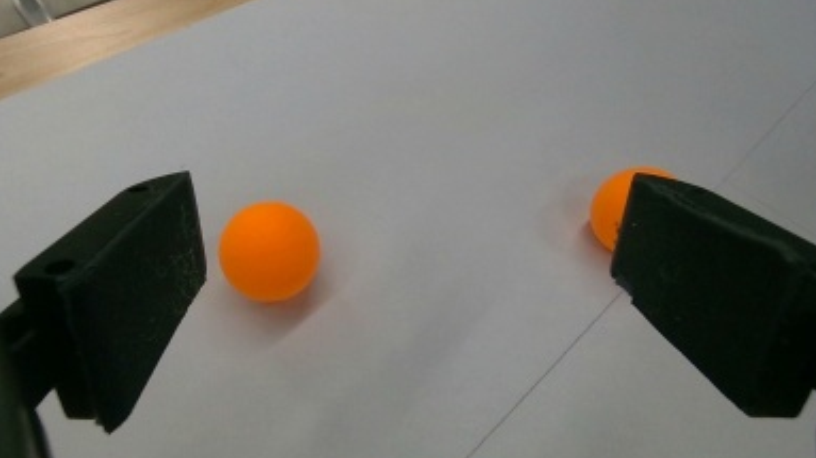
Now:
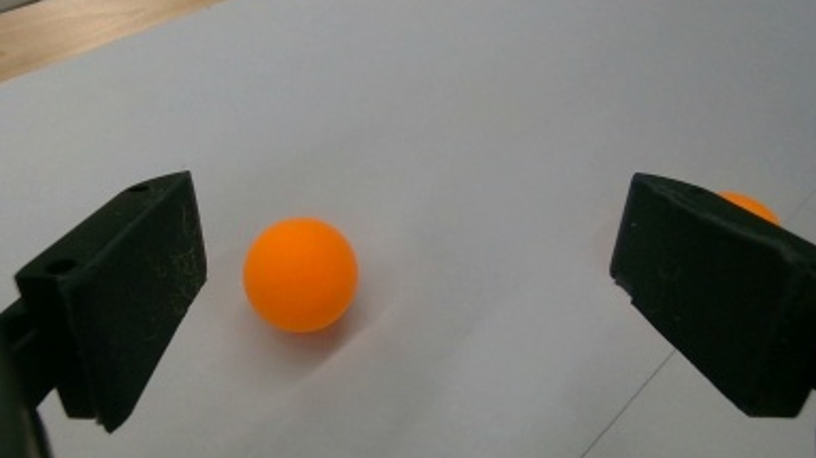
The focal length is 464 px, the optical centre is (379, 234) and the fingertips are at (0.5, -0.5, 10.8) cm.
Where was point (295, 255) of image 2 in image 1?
[263, 232]
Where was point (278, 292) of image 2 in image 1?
[247, 266]
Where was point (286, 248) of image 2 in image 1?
[255, 226]
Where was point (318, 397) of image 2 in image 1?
[286, 358]
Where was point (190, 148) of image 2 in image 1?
[178, 149]
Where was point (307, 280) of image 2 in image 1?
[273, 252]
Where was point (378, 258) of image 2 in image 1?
[345, 240]
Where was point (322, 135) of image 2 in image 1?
[297, 134]
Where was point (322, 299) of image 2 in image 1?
[288, 272]
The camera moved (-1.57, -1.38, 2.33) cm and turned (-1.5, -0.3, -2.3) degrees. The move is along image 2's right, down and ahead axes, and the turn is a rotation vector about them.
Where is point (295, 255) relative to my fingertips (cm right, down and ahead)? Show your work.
Same point in image 1: (263, 232)
Lens distortion: small
Without the rotation = (263, 232) rotated by (1.5, 0.3, 2.3) degrees = (266, 215)
Disparity in y = 215 - 255 = -40 px
Pixels from centre = 215 - 234 = -19 px
Depth = (focal length × move down - pixels from centre × move ahead) / disparity = (464 × (-1.38) - (-19) × 2.33) / (-40) = (-640.32 - (-44.27)) / (-40) = -596.05 / (-40) = 14.9 cm
Right of the camera = (x - centre x) × depth / focal length = (295 - 379) × 14.9 / 464 = -2.7 cm
Down from the camera = (y - centre y) × depth / focal length = (255 - 234) × 14.9 / 464 = 0.7 cm
From the fingertips = (right, down, depth) - fingertips = (-2.7, 0.7, 14.9) - (0.5, -0.5, 10.8) = (-3.2, 1.2, 4.1) cm
Between the fingers? no
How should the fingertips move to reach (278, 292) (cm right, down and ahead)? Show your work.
Same point in image 1: (247, 266)
Lens distortion: small
Without the rotation = (247, 266) rotated by (1.5, 0.3, 2.3) degrees = (249, 249)
Disparity in y = 249 - 292 = -43 px
Pixels from centre = 249 - 234 = 15 px
Depth = (focal length × move down - pixels from centre × move ahead) / disparity = (464 × (-1.38) - 15 × 2.33) / (-43) = (-640.32 - 34.95) / (-43) = -675.27 / (-43) = 15.7 cm
Right of the camera = (x - centre x) × depth / focal length = (278 - 379) × 15.7 / 464 = -3.4 cm
Down from the camera = (y - centre y) × depth / focal length = (292 - 234) × 15.7 / 464 = 2.0 cm
From the fingertips = (right, down, depth) - fingertips = (-3.4, 2.0, 15.7) - (0.5, -0.5, 10.8) = (-3.9, 2.5, 4.9) cm
Between the fingers? no
